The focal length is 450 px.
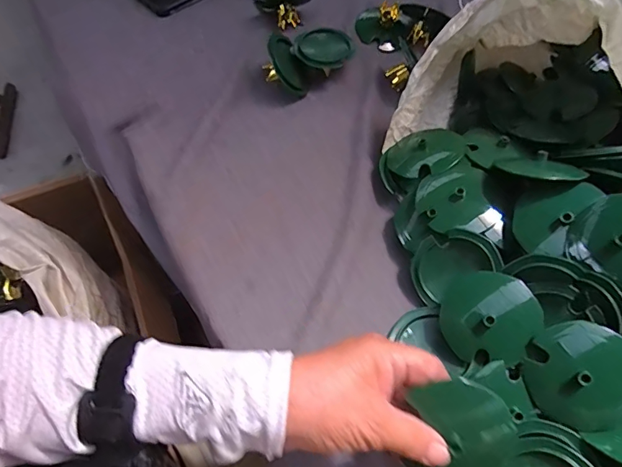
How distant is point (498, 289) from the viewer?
426mm

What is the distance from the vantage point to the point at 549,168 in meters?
0.39

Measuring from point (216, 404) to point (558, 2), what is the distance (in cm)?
48.0

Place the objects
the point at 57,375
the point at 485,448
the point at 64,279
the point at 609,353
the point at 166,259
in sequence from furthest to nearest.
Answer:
the point at 64,279 → the point at 166,259 → the point at 609,353 → the point at 485,448 → the point at 57,375

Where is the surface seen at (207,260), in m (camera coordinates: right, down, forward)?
(-0.102, 0.027, 0.442)

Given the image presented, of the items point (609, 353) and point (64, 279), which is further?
point (64, 279)

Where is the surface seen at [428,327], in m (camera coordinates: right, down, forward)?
(0.103, 0.083, 0.395)

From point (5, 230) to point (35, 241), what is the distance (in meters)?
0.03

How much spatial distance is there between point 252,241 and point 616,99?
420 millimetres

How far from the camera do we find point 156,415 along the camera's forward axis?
0.865 feet

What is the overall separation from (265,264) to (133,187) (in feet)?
0.56

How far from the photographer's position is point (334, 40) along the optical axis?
548mm

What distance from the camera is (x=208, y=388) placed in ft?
0.86

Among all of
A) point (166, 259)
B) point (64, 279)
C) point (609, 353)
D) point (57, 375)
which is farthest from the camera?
point (64, 279)

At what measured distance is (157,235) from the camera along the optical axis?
455 millimetres

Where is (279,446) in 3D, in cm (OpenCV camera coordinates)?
(-1.9, 12.8, 27.0)

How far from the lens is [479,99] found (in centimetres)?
54.5

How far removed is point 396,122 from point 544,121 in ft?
0.55

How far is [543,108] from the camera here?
1.684ft

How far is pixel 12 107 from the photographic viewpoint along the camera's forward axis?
166.5 centimetres

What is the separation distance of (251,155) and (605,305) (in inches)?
14.13

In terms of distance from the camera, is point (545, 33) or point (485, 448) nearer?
point (485, 448)

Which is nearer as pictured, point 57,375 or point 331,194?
point 57,375
